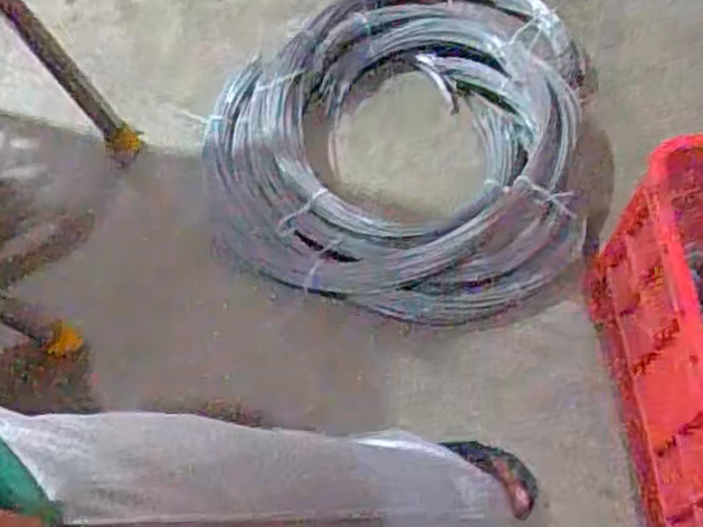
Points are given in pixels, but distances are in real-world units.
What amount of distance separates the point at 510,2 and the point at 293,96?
450mm

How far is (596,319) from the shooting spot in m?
1.10

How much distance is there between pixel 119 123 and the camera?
1360mm

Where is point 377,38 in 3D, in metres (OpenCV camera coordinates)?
(0.045, -0.395, 1.400)

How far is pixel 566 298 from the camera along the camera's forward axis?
3.763 ft

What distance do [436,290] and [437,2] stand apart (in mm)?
560

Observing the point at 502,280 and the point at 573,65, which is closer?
the point at 502,280

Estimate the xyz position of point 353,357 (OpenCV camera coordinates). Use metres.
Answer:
(0.003, 0.143, 1.227)

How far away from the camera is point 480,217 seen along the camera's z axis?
1.16 m

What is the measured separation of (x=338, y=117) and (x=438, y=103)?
0.594ft

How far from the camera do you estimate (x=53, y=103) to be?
144.0cm

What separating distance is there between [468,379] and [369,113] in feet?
1.67

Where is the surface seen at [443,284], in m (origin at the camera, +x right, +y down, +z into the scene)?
(0.136, 0.030, 1.192)

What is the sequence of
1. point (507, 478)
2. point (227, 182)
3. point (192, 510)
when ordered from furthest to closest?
point (227, 182) > point (507, 478) > point (192, 510)

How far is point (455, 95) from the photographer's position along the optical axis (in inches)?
55.24

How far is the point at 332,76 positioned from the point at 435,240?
1.228 ft

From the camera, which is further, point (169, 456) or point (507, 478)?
point (507, 478)

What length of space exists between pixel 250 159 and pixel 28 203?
370 mm

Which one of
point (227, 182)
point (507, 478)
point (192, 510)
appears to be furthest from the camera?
point (227, 182)

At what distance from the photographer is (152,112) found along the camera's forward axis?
1.36 meters

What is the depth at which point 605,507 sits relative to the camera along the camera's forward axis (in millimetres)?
1044

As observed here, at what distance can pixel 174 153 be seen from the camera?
1.34m
